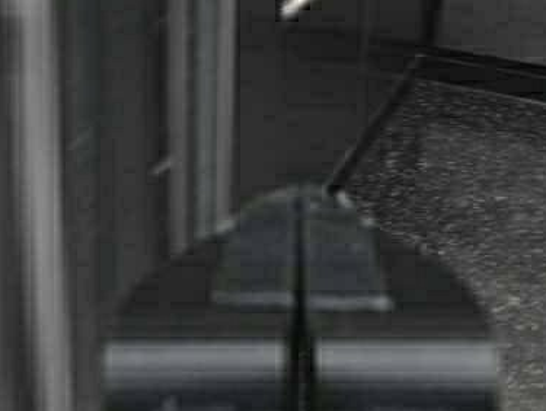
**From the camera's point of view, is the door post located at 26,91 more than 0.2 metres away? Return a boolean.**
true

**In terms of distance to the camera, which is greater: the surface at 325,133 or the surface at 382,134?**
The surface at 382,134 is the farther one.

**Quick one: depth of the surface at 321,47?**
1.42 metres or so.

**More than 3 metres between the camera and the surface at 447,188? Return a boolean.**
false

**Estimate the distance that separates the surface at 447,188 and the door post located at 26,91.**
About 1.44 metres apart.

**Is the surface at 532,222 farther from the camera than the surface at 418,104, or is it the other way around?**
The surface at 418,104, it's more distant.

